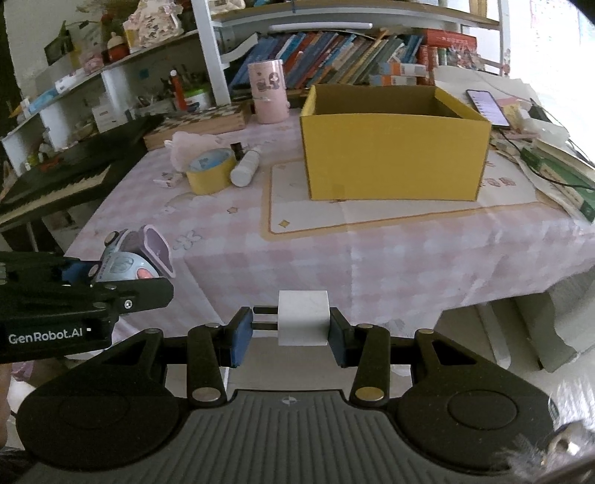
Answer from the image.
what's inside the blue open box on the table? The box is yellow; its contents aren't visible.
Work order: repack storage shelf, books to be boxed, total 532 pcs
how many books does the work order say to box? 532 pcs
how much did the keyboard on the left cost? I can't tell its price from a photo.
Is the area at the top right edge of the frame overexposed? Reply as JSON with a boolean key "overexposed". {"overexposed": true}
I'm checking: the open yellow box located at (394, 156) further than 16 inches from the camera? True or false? False
